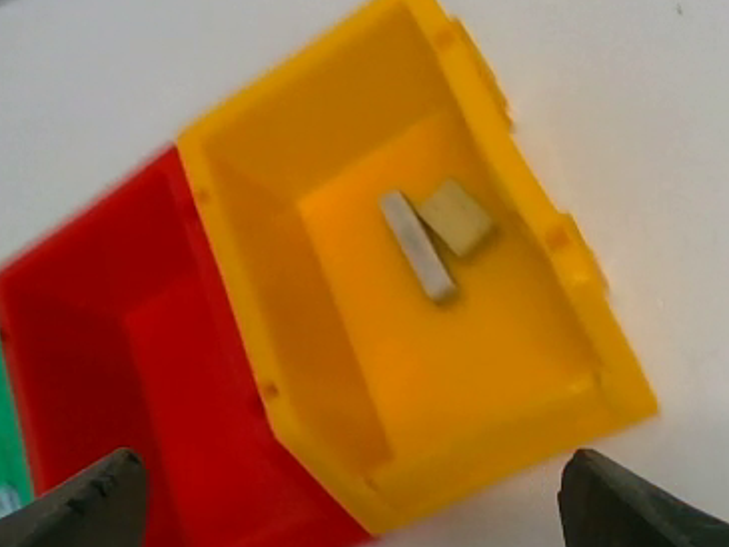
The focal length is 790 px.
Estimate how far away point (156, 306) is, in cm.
42.2
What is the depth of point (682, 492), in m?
0.289
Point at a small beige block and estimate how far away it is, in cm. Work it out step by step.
Location: (454, 212)
Endpoints: (438, 234), (475, 200)
Size in the image = sqrt((475 - 438)^2 + (234 - 200)^2) = 50 px
Physical size: about 2.1 cm
Depth = focal length * physical size / size in the image = 790 * 2.1 / 50 = 33.2 cm
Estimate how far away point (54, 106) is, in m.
0.482
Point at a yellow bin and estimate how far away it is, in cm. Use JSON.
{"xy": [408, 400], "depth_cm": 35.0}
